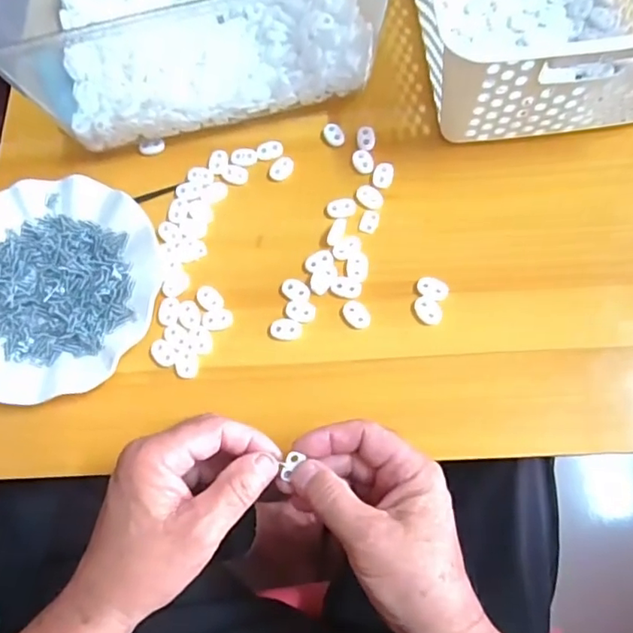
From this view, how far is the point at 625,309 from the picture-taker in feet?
1.377

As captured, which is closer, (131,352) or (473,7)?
(131,352)

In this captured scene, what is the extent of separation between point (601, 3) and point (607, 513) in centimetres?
86.7

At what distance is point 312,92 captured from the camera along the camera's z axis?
46.2cm

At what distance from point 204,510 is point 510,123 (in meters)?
0.359

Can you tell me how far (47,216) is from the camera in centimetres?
45.5

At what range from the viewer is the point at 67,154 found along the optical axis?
1.631ft

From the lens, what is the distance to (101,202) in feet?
1.477

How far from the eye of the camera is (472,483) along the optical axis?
0.418m

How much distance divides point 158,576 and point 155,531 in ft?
0.073

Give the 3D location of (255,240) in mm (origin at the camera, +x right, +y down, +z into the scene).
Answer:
(-50, -63, 450)

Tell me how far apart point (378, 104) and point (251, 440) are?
0.320m

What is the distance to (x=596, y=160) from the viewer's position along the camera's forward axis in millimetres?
447

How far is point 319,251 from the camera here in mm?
436

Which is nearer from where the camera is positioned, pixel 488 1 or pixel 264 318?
pixel 264 318

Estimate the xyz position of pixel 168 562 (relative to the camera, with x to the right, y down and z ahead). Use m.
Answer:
(-0.076, 0.126, 0.280)

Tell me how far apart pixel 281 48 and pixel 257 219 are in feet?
0.502

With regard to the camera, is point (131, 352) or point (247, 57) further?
point (247, 57)

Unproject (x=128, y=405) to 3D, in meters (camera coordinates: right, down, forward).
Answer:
(-0.141, 0.067, 0.412)

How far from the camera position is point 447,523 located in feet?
1.003

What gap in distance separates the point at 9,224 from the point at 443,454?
0.394 meters
